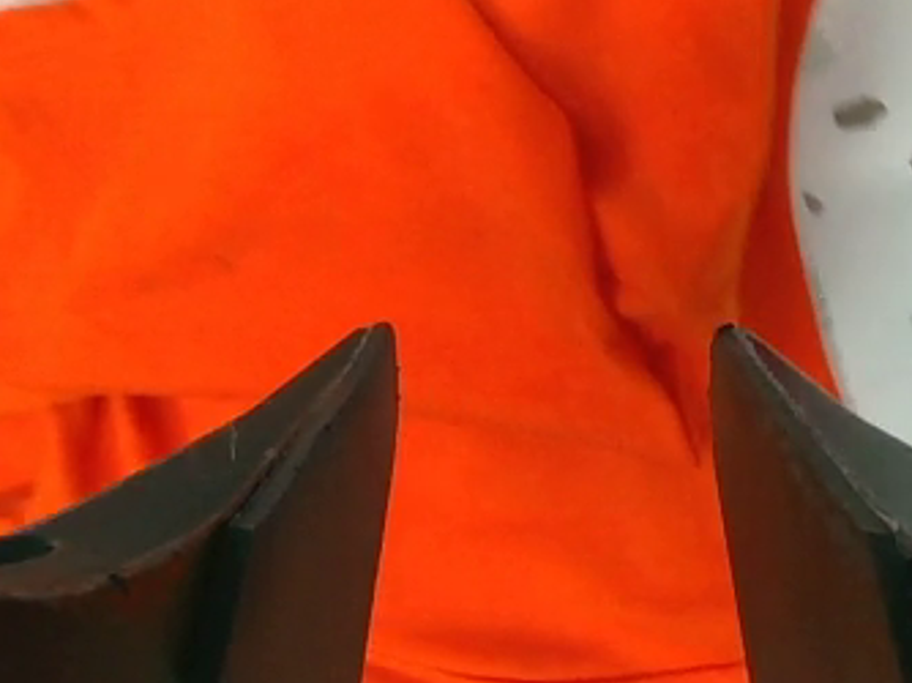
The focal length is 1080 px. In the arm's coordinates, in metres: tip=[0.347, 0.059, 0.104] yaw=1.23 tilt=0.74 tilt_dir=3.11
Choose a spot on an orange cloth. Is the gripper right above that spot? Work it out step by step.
Orange cloth: at (298, 132)
Going straight down, the gripper lands at: (635, 264)
Error right in the image ≈ -0.074 m
Error up in the image ≈ 0.023 m
Image right, in the arm's axes = (cos(yaw), sin(yaw)) = (cos(1.23), sin(1.23)) = (0.334, 0.942)
Image up, in the arm's axes = (-sin(yaw), cos(yaw)) = (-0.942, 0.334)
Move = error right × image right + error up × image up = -0.074 × (0.334, 0.942) + 0.023 × (-0.942, 0.334) = (-0.046, -0.062) m
New position = tip + move = (0.347, 0.059) + (-0.046, -0.062) = (0.301, -0.003) m
Length of the move = √((-0.046)² + (-0.062)²) = 0.077 m
Lined up (within 0.02 m)? 0.077 ≥ 0.02, so no
